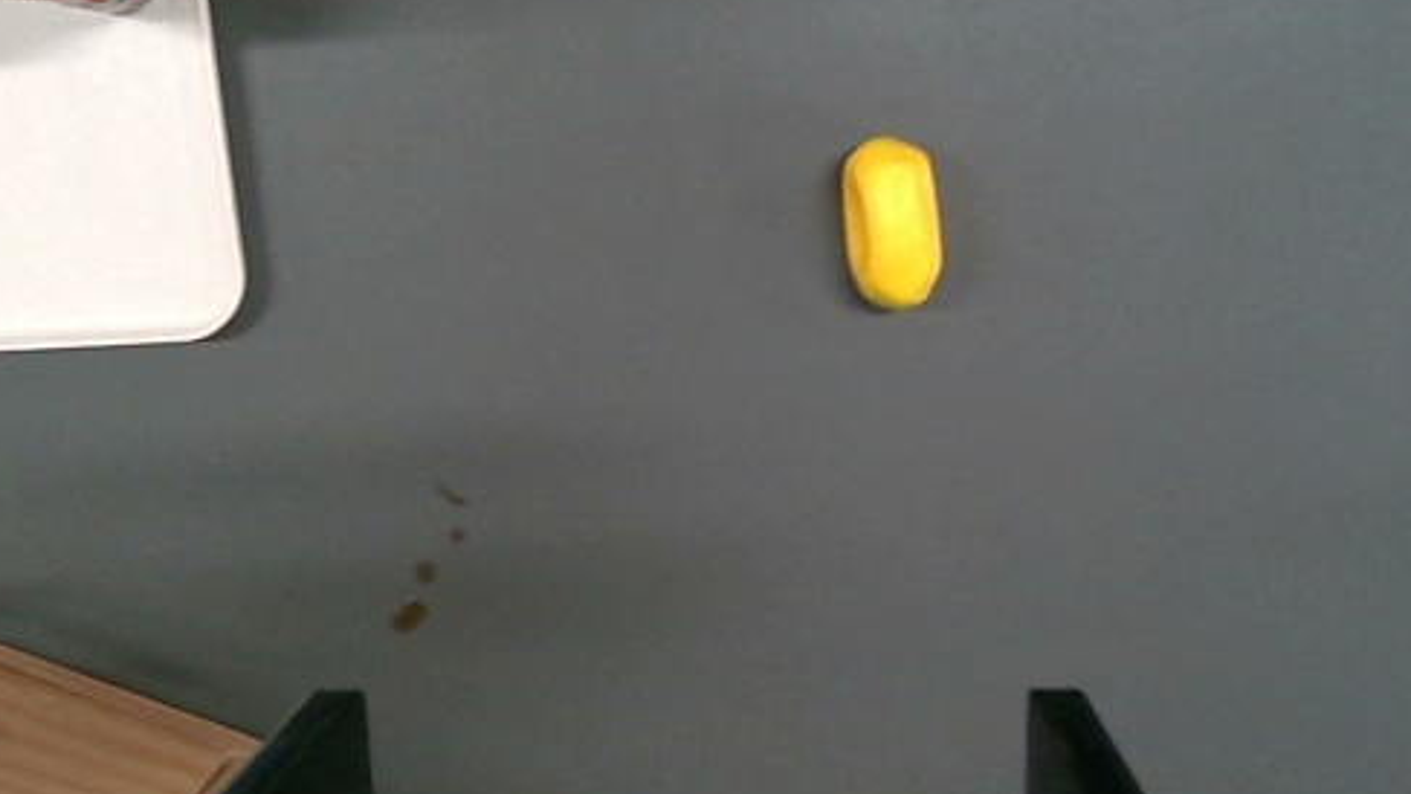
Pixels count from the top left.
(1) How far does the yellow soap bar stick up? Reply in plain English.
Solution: The yellow soap bar rises 48 millimeters from the table.
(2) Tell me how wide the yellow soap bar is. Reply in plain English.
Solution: A gripper closing on the yellow soap bar needs an opening of about 42 millimeters.
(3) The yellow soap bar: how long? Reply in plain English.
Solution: The real-world length of the yellow soap bar comes to approximately 81 millimeters.
